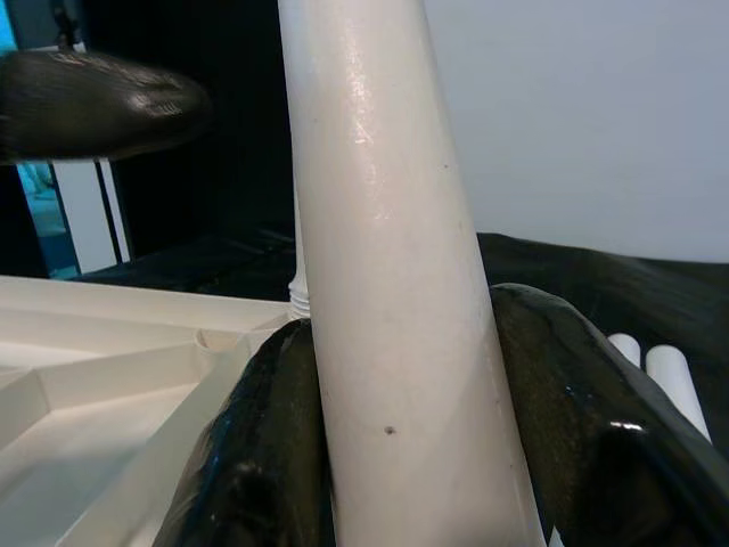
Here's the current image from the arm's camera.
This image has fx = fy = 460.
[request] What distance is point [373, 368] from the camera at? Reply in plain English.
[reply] Point [373, 368] sits 2.9 inches from the camera.
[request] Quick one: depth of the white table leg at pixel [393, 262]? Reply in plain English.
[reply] In this image, the depth of the white table leg at pixel [393, 262] is roughly 3.1 inches.
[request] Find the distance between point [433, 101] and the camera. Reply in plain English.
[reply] Point [433, 101] appears at a camera distance of 3.4 inches.
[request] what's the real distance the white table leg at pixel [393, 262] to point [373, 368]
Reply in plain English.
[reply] The direct distance between the white table leg at pixel [393, 262] and point [373, 368] works out to 0.7 inches.
